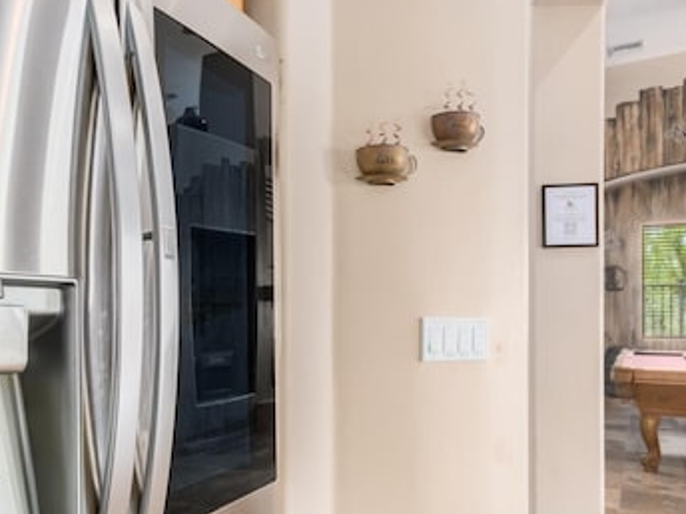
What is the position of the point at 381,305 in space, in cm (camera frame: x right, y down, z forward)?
(10, 14, 176)

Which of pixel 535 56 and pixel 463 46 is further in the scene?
pixel 535 56

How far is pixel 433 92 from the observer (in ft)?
6.04

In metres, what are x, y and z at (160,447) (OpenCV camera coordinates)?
(-0.27, 0.28, 0.91)

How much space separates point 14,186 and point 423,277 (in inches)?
47.0

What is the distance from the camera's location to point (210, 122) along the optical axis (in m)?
1.21

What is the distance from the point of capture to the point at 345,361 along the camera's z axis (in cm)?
174

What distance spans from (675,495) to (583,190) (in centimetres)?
260

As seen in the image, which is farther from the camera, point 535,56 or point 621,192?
point 621,192

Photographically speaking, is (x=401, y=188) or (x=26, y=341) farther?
(x=401, y=188)

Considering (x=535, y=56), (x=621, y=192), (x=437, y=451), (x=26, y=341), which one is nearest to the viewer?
(x=26, y=341)

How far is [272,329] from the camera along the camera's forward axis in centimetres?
142

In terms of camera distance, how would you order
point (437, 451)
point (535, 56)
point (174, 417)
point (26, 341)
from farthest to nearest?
point (535, 56), point (437, 451), point (174, 417), point (26, 341)

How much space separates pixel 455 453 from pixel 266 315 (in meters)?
0.72

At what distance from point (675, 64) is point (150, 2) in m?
8.81

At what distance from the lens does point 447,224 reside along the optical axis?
181 cm

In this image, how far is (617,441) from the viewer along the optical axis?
6.59 meters

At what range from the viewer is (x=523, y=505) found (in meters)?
1.82

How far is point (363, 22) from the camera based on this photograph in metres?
1.83

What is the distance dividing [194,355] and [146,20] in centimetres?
55

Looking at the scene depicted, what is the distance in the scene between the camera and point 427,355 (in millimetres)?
1755

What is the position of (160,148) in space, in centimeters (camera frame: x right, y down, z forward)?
(-27, -16, 95)

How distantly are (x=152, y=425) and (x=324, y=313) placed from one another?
85 cm
